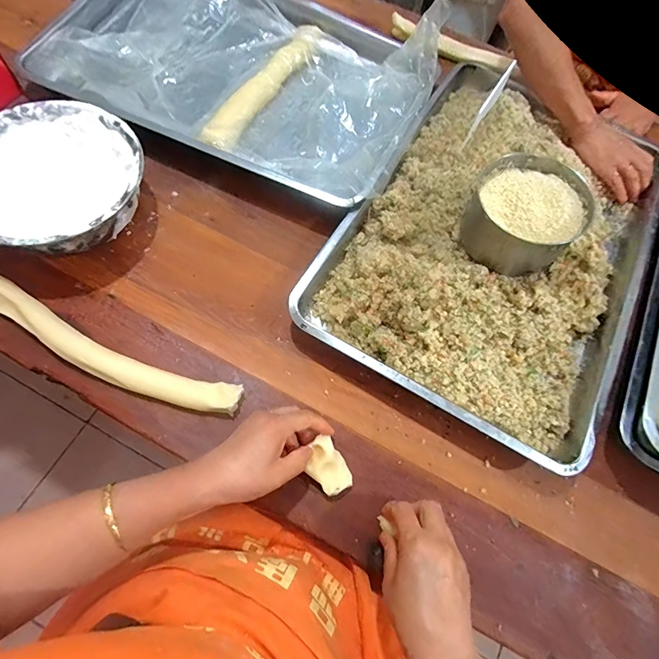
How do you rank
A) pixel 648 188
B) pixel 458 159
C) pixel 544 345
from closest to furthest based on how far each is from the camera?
pixel 544 345 → pixel 458 159 → pixel 648 188

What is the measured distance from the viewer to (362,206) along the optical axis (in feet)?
1.727

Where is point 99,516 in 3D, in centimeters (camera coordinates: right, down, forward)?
(-19.1, 15.5, 31.7)

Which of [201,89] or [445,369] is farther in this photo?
[201,89]

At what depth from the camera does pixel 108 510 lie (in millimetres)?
322

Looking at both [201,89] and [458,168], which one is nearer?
[458,168]

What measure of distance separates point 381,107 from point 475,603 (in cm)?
67.1

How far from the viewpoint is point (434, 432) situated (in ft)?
1.546

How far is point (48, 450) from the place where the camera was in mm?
1031

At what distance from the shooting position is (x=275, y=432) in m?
0.376

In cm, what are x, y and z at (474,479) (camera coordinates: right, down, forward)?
(17.3, 17.9, 45.4)

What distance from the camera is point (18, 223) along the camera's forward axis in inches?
17.98

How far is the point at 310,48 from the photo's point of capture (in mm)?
669

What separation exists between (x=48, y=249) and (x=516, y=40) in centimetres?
72.7

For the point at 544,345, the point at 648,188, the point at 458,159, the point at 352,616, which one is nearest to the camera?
the point at 352,616

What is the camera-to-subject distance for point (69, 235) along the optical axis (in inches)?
17.46

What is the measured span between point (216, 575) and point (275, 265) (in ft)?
1.219

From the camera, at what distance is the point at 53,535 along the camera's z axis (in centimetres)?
29.9

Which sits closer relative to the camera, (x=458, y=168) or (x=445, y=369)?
(x=445, y=369)

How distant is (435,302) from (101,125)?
1.669 feet

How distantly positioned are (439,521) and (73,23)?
0.909 metres

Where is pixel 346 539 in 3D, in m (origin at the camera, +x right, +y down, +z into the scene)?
(0.019, 0.230, 0.417)

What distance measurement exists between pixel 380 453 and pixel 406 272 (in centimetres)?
22.2
